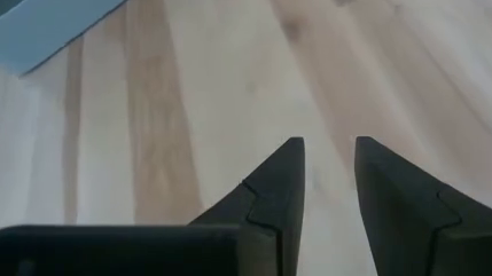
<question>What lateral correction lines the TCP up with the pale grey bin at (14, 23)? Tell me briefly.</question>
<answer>25.0 cm to the left, more or less.</answer>
